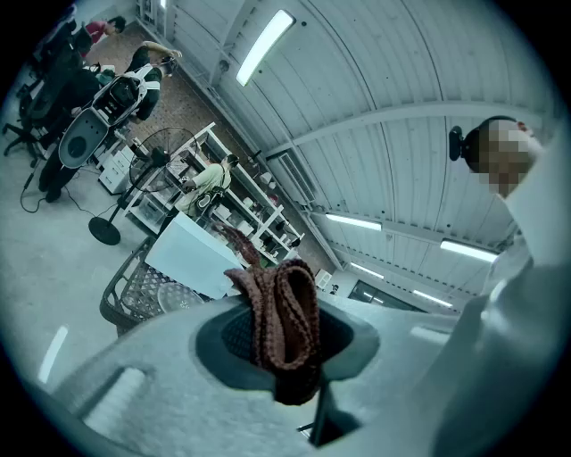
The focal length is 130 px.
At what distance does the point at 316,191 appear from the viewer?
126.25 inches

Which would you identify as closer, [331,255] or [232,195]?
[232,195]

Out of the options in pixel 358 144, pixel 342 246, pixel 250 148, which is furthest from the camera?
pixel 342 246

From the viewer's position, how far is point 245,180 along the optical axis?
2498 millimetres

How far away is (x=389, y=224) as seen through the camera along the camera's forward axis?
224.5 centimetres

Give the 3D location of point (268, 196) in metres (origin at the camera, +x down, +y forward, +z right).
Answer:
(-0.589, 2.771, -0.347)

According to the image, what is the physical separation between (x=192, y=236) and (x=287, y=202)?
331.8 centimetres

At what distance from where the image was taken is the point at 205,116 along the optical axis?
203.5cm

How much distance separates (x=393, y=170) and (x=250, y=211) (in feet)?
7.96

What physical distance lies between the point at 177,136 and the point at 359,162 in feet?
10.73

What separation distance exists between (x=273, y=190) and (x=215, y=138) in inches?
72.37

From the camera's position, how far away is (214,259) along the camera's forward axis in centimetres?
62.7

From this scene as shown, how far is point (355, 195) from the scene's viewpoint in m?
2.47

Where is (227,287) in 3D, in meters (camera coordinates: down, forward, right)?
(0.358, 0.690, -0.332)

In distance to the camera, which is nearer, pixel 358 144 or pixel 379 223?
pixel 358 144

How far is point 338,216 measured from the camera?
2.74 m

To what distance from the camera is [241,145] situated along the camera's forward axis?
2.64m

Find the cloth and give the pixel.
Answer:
[280,315]
